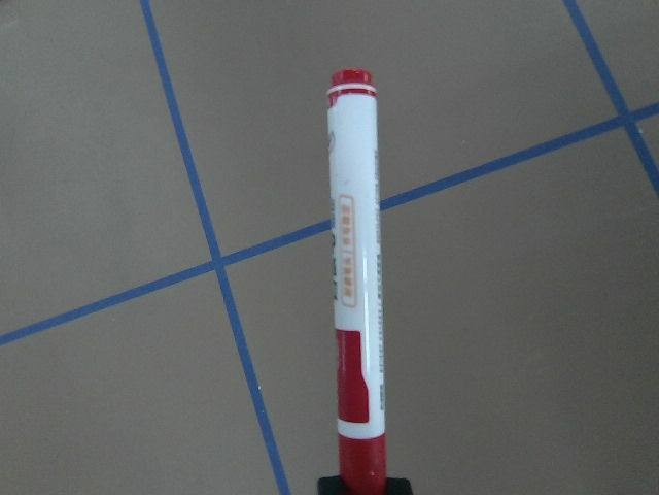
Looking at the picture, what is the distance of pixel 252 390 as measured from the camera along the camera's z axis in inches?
18.06

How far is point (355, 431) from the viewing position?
0.142 metres

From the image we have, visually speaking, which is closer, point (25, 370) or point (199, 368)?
point (199, 368)

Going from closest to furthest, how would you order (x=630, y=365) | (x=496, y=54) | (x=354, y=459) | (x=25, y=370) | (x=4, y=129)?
1. (x=354, y=459)
2. (x=630, y=365)
3. (x=496, y=54)
4. (x=25, y=370)
5. (x=4, y=129)

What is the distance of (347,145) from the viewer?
0.459 feet

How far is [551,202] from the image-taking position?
42.7 cm

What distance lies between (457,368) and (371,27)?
0.340 m

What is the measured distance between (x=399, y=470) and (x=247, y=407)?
0.151m

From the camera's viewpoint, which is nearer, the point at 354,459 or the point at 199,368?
the point at 354,459

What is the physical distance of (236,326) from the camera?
0.469m

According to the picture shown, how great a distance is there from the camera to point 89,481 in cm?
48.0

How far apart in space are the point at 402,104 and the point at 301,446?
13.29 inches

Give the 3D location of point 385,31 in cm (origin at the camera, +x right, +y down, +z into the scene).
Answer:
(5.6, -21.7, 47.5)

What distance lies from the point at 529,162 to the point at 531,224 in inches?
2.24

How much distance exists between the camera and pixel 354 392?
14.2cm

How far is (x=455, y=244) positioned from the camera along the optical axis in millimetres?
439

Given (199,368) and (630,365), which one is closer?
(630,365)

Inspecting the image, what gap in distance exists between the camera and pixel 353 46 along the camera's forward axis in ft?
1.573

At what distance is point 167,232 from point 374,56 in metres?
0.275

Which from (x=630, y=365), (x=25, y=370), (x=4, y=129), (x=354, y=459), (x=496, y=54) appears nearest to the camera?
(x=354, y=459)

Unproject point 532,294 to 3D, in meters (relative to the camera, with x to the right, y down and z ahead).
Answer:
(0.179, 0.040, 0.421)

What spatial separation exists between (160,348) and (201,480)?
0.436 ft

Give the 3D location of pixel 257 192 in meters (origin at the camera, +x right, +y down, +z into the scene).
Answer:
(-0.072, -0.057, 0.481)
